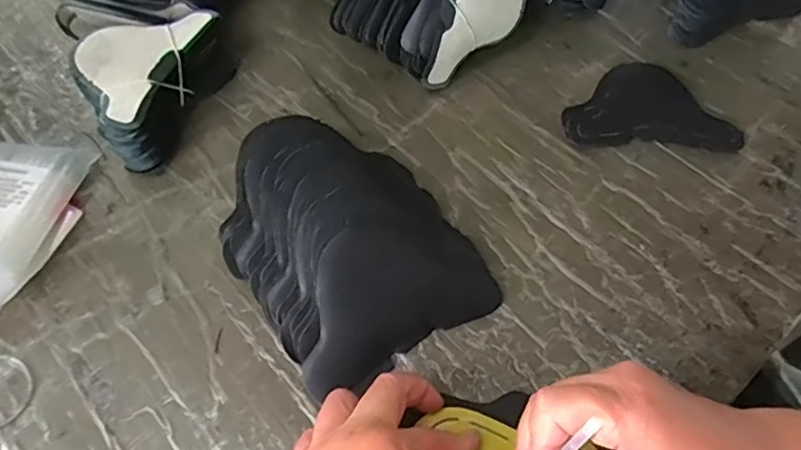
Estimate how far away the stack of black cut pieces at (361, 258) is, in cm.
40.1
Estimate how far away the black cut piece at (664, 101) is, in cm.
48.8
